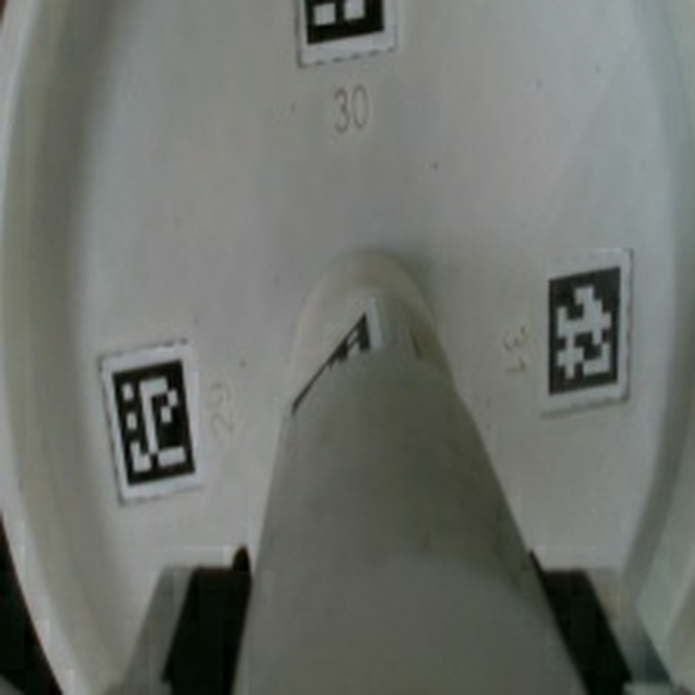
Question: I'd like the distance from the camera to the spot at pixel (494, 280). I need it in centimeters.
Answer: That's 13.7 cm.

Question: What's the range from the camera to the spot at pixel (370, 79) in centimeters?
Answer: About 12.8 cm.

Question: is the spot at pixel (556, 553) closer than 26 cm to the camera
Write 1 for yes and 0 for no.
Answer: 1

Question: Give me the range from the camera to the spot at pixel (280, 212). I need it in centimeters.
Answer: Maybe 13.4 cm.

Question: the depth at the spot at pixel (560, 150) in centimeters?
Answer: Close to 13.1 cm.

Question: What is the distance between the camera and the spot at pixel (650, 404) in centimeters?
Answer: The spot at pixel (650, 404) sits about 14.3 cm away.

